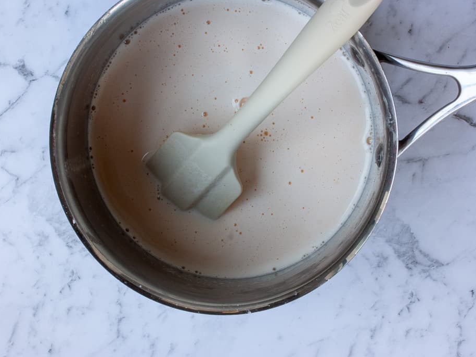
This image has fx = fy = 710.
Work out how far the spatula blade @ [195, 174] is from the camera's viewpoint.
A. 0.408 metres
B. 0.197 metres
A.

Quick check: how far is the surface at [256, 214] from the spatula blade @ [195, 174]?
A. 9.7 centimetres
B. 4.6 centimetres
B.

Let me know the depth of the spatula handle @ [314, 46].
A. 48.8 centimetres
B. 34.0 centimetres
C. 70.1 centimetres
B.

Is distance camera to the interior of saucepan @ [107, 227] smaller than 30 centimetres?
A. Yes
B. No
B.

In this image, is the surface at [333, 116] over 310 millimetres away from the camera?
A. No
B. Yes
B.

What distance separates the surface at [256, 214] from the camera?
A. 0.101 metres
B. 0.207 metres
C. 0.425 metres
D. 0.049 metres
C.

